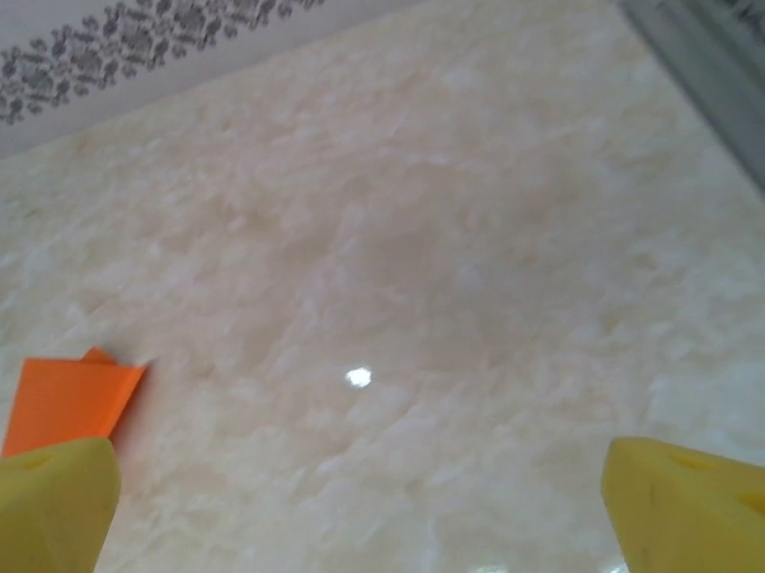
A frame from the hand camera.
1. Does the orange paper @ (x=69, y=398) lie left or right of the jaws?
It's left for the orange paper @ (x=69, y=398).
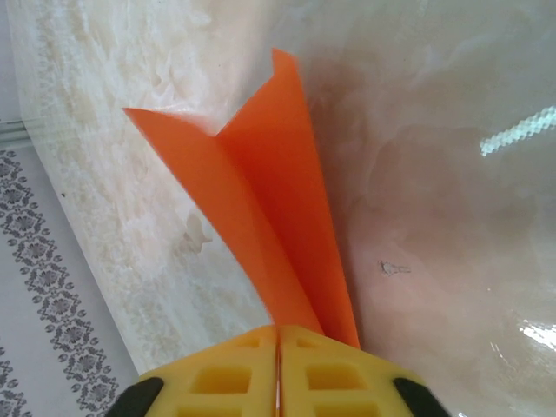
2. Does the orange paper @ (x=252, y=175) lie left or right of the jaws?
It's left for the orange paper @ (x=252, y=175).
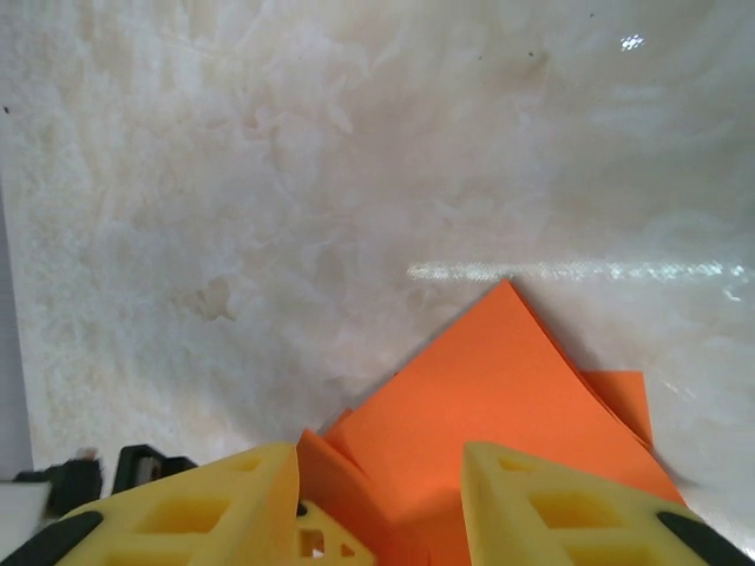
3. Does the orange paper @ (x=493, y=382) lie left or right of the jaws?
It's right for the orange paper @ (x=493, y=382).
